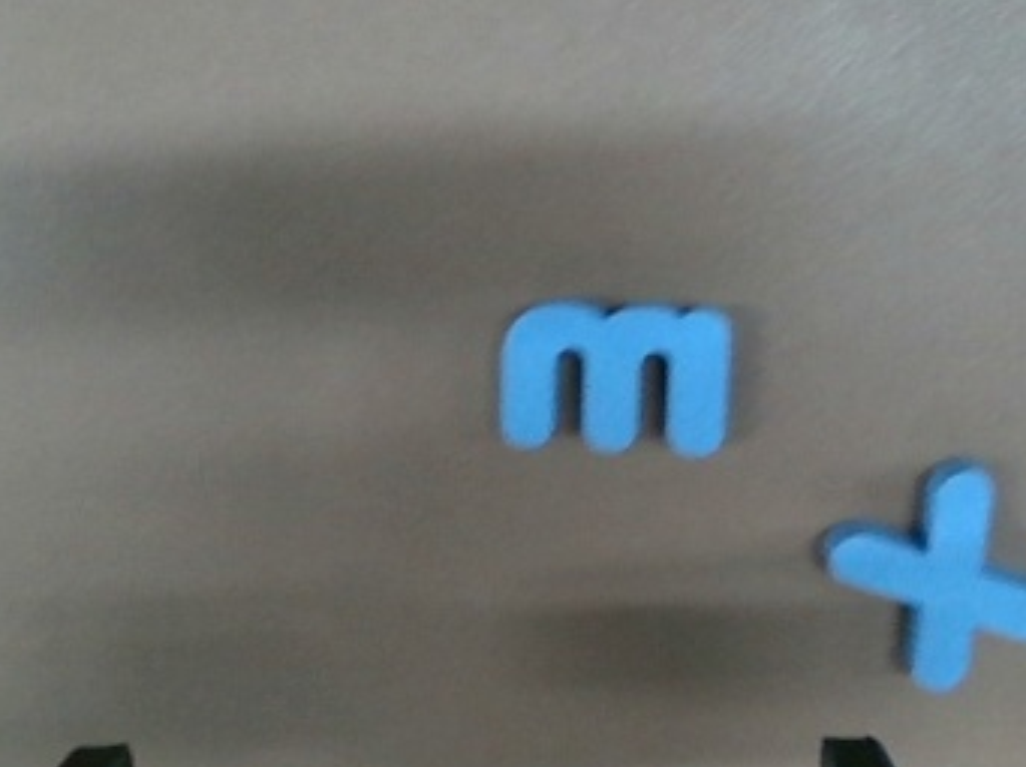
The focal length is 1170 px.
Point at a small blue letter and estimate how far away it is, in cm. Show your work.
Location: (615, 344)
Opposite edges: (500, 373), (729, 383)
Apparent span = sqrt((729 - 500)^2 + (383 - 373)^2) = 229 px
True span: about 3.7 cm
Depth = focal length * true span / apparent span = 1170 * 3.7 / 229 = 18.9 cm
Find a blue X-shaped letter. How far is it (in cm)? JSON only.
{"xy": [934, 569], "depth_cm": 19.0}
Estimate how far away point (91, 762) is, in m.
0.14
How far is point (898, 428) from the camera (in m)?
0.19
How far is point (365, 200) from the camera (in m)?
0.19
